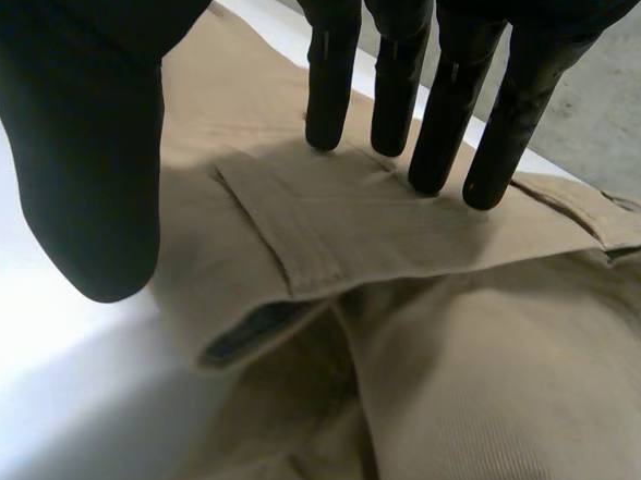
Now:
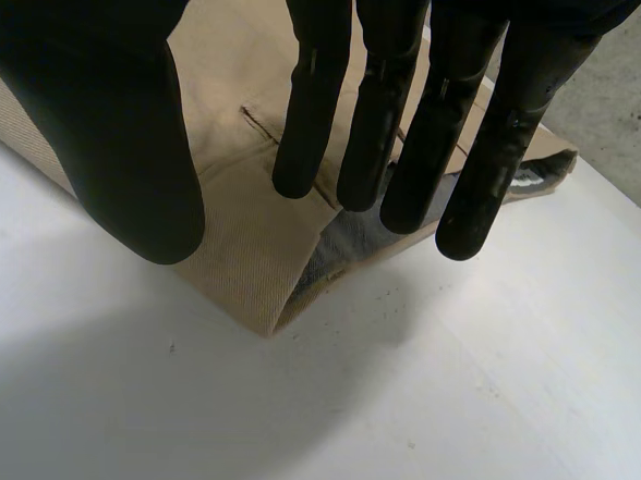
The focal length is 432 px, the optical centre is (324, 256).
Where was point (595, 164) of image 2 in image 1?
[540, 152]
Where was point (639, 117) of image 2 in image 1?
[567, 105]
